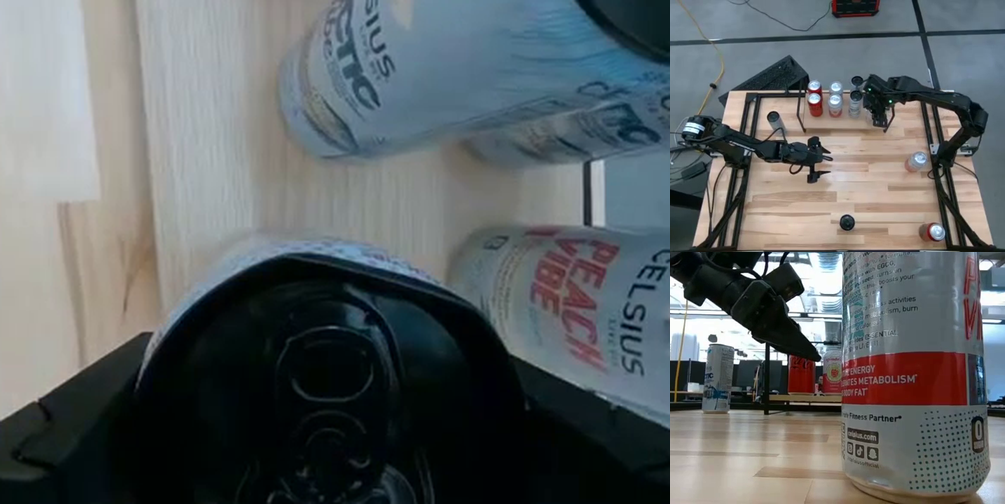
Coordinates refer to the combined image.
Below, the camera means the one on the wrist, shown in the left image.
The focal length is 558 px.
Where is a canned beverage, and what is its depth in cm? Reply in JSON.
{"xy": [327, 407], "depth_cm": 7.9}
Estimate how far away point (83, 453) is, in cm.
6.7
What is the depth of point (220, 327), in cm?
8.0
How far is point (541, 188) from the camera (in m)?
0.25
